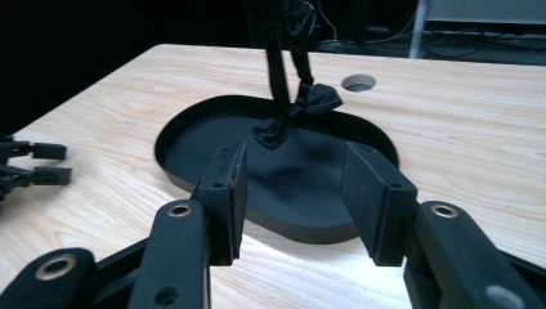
Input: depth from camera for the tray @ (174,129)
(Unit: cm) Answer in JSON.
Output: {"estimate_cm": 39.1}
Input: How far would I have to move to get from the spot at (197,22) to the tray @ (174,129) in a straight line in cm? Answer in JSON.
Output: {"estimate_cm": 131.3}
Input: Work out how far the spot at (428,161) is from the spot at (367,89). (Unit: cm) Answer in JSON.
Output: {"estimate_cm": 16.8}
Input: What depth does the camera see the spot at (179,184) at in cm? Answer in JSON.
Output: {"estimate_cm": 32.0}
